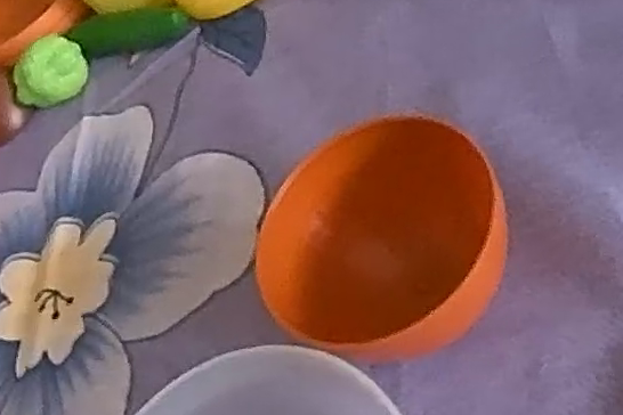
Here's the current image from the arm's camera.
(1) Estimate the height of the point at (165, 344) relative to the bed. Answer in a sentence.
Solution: Measured up from the bed, the point at (165, 344) is at 0.0 cm.
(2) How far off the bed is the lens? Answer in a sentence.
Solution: The lens's height over the bed is 18.9 cm.
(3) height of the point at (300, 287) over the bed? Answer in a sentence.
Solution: The point at (300, 287) is 2.2 cm above the bed.
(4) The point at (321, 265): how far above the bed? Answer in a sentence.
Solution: Measured up from the bed, the point at (321, 265) is at 1.7 cm.
